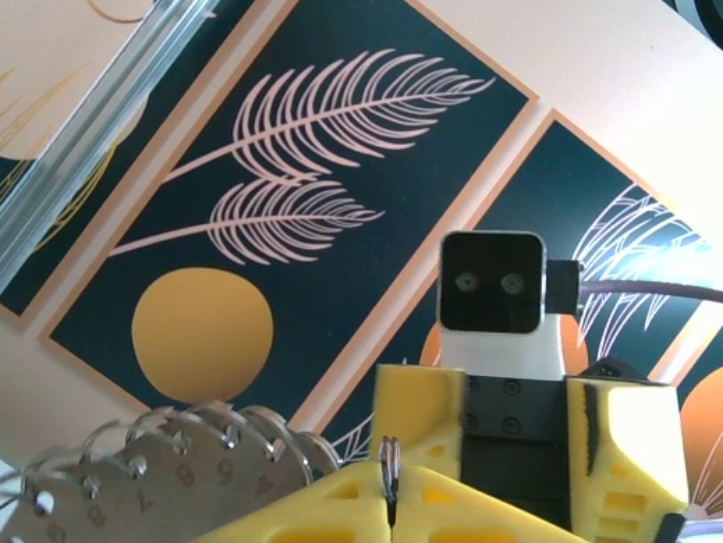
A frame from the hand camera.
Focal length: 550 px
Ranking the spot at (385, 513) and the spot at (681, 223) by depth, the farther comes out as the spot at (681, 223).
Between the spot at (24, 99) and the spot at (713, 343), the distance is 87.7 centimeters.
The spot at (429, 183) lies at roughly 71.0 centimeters from the camera.
